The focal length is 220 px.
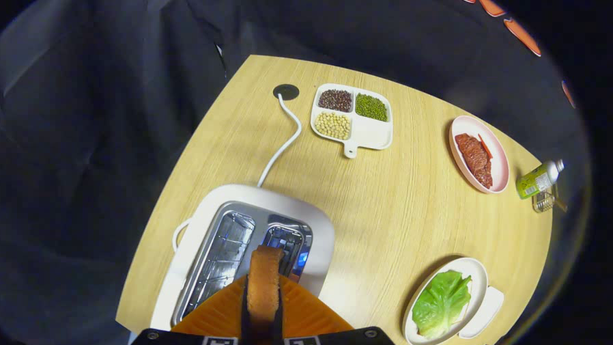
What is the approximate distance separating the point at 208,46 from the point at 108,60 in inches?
13.99

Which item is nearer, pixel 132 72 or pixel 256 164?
pixel 256 164

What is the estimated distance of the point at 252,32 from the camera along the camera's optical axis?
0.640m

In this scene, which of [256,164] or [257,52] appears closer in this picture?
[256,164]

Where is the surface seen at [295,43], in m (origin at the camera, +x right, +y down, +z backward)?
(-0.010, -0.491, -0.628)

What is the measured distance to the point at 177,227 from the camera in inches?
12.67

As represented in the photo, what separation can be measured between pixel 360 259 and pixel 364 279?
0.118 ft

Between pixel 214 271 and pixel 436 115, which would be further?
pixel 436 115

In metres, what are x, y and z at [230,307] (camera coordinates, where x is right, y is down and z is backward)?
(-0.035, 0.077, -0.088)

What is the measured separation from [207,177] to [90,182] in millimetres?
440

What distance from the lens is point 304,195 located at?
0.358 meters

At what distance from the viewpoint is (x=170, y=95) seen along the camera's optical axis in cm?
62.9

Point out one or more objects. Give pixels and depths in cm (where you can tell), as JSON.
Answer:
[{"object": "wooden table", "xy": [401, 208], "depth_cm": 35.4}, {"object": "white plate", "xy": [479, 276]}, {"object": "green bottle", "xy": [537, 180]}, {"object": "toaster", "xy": [322, 235], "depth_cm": 17.0}]

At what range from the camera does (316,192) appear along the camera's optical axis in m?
0.361

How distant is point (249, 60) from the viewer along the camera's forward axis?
539 millimetres

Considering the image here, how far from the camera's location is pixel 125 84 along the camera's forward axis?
0.460 meters

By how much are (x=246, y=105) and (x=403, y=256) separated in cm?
44.7

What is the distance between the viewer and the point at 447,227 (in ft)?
1.116
